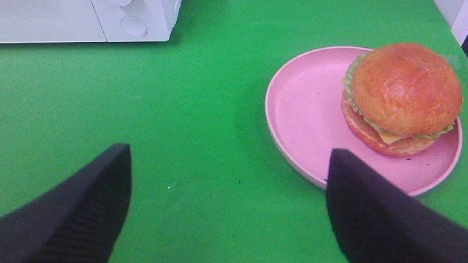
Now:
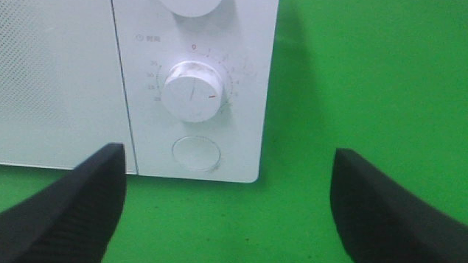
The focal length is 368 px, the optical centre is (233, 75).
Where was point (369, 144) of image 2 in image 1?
[247, 18]
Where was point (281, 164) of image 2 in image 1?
[191, 33]
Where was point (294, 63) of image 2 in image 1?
out of view
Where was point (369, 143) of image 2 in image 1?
[247, 18]
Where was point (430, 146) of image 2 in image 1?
[284, 16]
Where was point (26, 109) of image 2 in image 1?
[42, 9]
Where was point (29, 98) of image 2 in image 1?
[42, 2]
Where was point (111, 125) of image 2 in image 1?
[86, 13]
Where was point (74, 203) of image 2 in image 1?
on the gripper
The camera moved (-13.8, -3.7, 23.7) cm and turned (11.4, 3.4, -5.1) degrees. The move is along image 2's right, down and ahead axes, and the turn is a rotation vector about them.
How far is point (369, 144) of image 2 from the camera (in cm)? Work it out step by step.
Match in image 1: (247, 18)
Lens distortion: small
Corrected for the turn = (247, 18) rotated by (-11.4, -3.4, 5.1) degrees = (227, 92)
Parallax in x = 227 - 369 = -142 px
Pixels from centre = 227 - 233 = -6 px
Depth = (focal length * move right - pixels from centre * move ahead) / parallax = (368 * (-13.8) - (-6) * 23.7) / (-142) = (-5078.4 - (-142.2)) / (-142) = -4936.2 / (-142) = 34.8 cm
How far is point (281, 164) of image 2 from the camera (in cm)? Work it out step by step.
Match in image 1: (191, 33)
Lens distortion: small
Corrected for the turn = (191, 33) rotated by (-11.4, -3.4, 5.1) degrees = (170, 102)
Parallax in x = 170 - 281 = -111 px
Pixels from centre = 170 - 233 = -63 px
Depth = (focal length * move right - pixels from centre * move ahead) / parallax = (368 * (-13.8) - (-63) * 23.7) / (-111) = (-5078.4 - (-1493.1)) / (-111) = -3585.3 / (-111) = 32.3 cm
